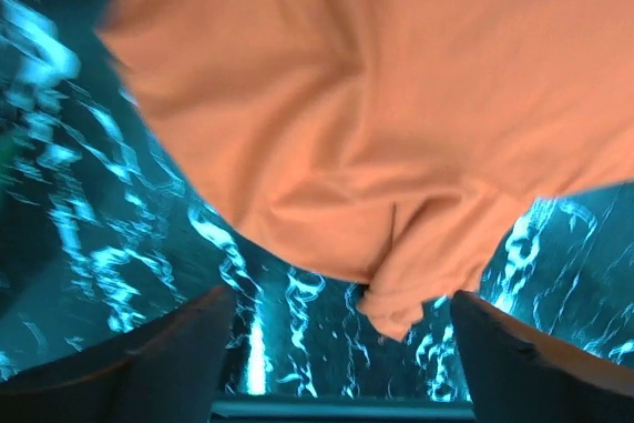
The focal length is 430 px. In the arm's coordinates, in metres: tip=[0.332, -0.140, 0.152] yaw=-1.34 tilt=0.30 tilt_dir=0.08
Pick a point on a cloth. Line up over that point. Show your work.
Cloth: pixel (371, 122)
Going straight down, the gripper lands at: (334, 155)
Gap right in the picture ≈ 0.022 m
Gap up in the picture ≈ 0.020 m
Picture right, in the arm's axes = (cos(yaw), sin(yaw)) = (cos(-1.34), sin(-1.34)) = (0.229, -0.973)
Picture up, in the arm's axes = (-sin(yaw), cos(yaw)) = (0.973, 0.229)
Move = gap right × picture right + gap up × picture up = 0.022 × (0.229, -0.973) + 0.020 × (0.973, 0.229) = (0.024, -0.017) m
Target = tip + move = (0.332, -0.140) + (0.024, -0.017) = (0.356, -0.157) m
Length of the move = √(0.024² + (-0.017)²) = 0.029 m
Lined up before the move (within 0.02 m)? 0.029 ≥ 0.02, so no
